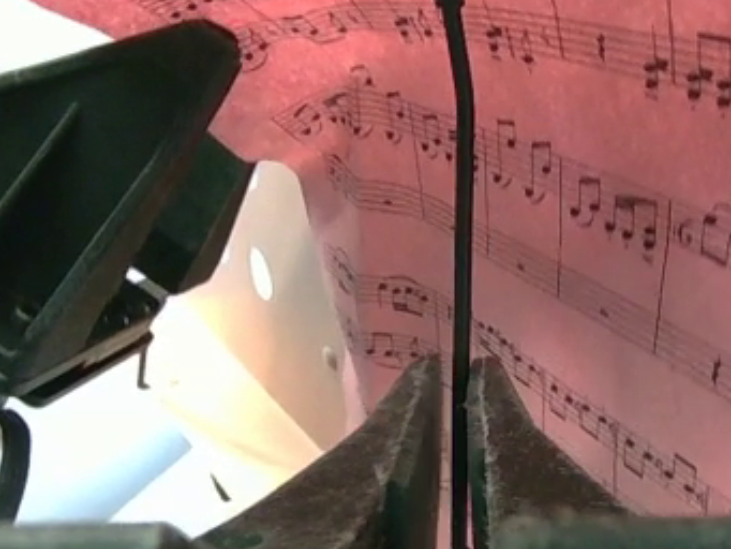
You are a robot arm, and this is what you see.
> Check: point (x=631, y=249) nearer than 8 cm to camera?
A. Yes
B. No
B.
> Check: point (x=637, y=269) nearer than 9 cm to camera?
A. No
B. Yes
A.
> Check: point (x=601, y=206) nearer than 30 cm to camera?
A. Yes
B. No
A.
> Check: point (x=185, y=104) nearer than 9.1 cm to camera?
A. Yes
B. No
B.
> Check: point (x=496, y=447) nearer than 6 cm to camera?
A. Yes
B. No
B.
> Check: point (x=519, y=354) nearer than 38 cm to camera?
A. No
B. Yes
B.
